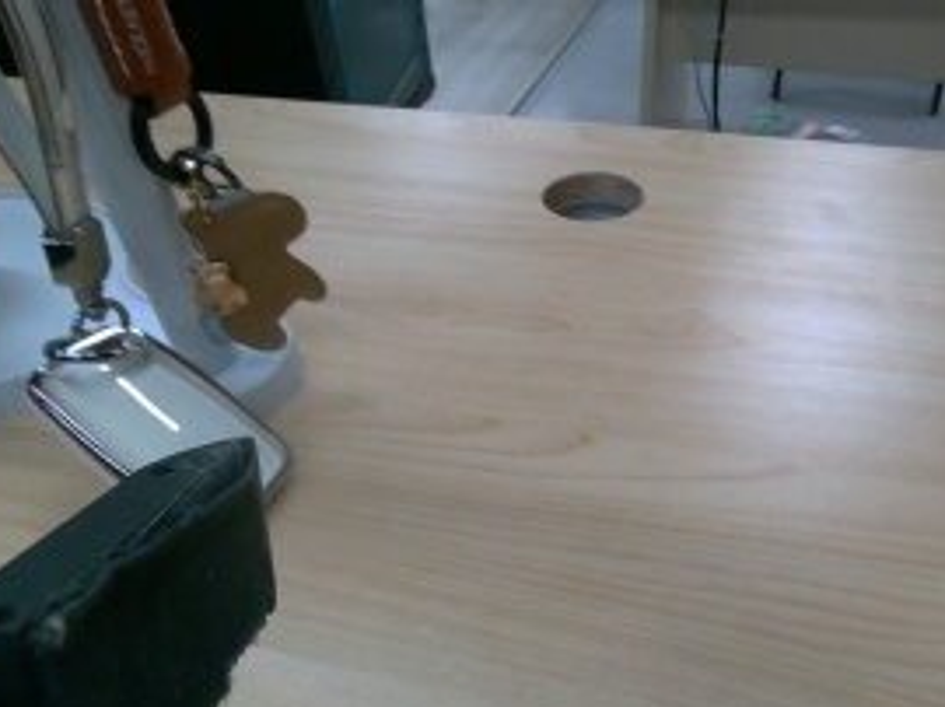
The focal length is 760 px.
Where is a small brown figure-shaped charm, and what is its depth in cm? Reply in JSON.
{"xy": [243, 229], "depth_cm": 23.1}
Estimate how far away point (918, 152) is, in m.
0.395
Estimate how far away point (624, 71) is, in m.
2.159
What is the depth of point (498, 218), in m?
0.357
